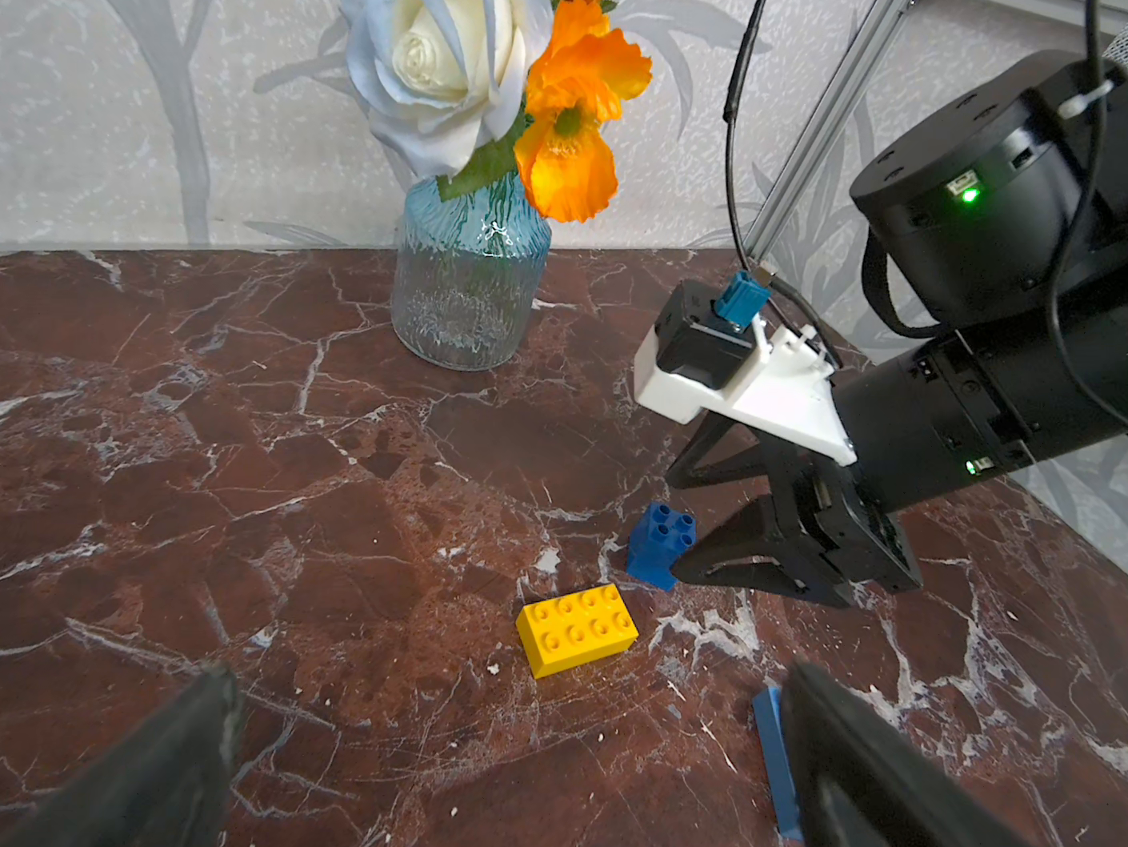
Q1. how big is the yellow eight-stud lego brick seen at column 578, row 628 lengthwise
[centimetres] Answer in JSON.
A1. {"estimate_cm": 6.7}

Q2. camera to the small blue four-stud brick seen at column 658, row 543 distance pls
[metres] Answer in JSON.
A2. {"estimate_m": 0.345}

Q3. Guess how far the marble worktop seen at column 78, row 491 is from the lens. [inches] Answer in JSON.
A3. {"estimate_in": 12.2}

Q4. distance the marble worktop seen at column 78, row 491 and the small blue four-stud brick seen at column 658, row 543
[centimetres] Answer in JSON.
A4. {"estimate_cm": 34.7}

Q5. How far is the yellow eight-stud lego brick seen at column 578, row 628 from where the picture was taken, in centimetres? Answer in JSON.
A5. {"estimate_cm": 30.8}

